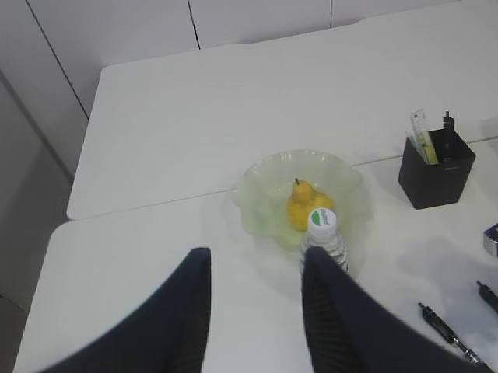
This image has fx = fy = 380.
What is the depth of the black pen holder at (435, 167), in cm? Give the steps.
True size ~ 12.7 cm
Opposite edges: (428, 207), (444, 129)
Apparent size = sqrt((444 - 428)**2 + (207 - 129)**2) = 80 px
Distance from the camera = focal length * true size / apparent size = 380 * 12.7 / 80 = 60.3 cm
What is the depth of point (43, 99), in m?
1.194
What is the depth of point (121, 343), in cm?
7.0
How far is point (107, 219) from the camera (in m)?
0.706
